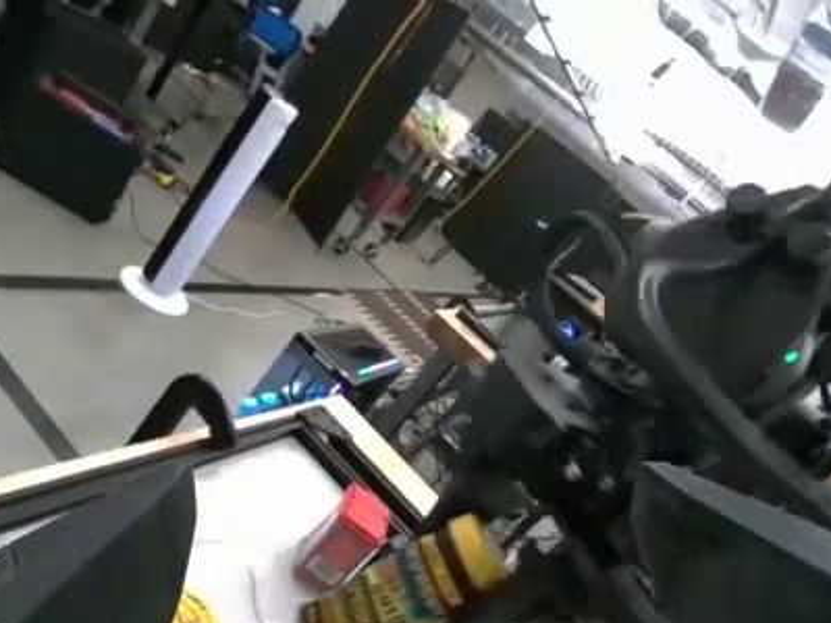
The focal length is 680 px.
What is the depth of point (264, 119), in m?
2.367
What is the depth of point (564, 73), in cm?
403.1
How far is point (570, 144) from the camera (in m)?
4.210
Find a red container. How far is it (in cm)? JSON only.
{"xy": [347, 538], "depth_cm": 58.3}
